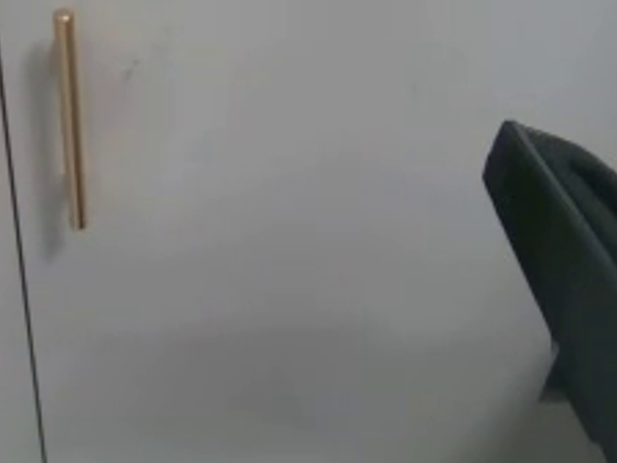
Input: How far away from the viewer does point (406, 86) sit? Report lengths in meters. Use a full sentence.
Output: From the viewpoint of this photo, point (406, 86) is 0.538 meters away.
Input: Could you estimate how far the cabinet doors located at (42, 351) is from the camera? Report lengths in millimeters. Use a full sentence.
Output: Relative to the camera, the cabinet doors located at (42, 351) sits at a depth of 630 millimeters.
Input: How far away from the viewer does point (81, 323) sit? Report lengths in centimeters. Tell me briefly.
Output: Point (81, 323) lies at roughly 61.7 centimeters from the camera.
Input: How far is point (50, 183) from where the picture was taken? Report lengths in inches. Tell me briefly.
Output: The depth of point (50, 183) is 20.8 inches.
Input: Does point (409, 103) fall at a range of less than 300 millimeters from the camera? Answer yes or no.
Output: No
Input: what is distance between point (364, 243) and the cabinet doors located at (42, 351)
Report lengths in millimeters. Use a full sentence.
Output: The 3D distance between point (364, 243) and the cabinet doors located at (42, 351) comes to 237 millimeters.
